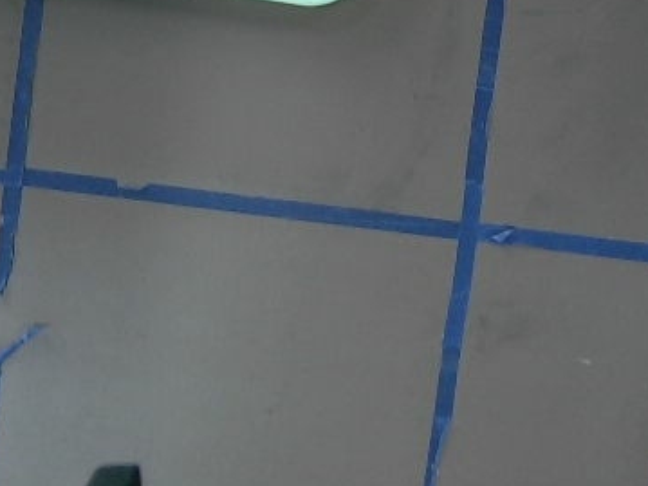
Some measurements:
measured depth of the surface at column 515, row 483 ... 46.7 cm
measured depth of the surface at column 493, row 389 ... 46.1 cm
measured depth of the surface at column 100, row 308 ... 45.4 cm
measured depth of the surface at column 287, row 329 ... 45.6 cm
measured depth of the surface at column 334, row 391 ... 46.0 cm
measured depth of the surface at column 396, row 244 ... 45.1 cm
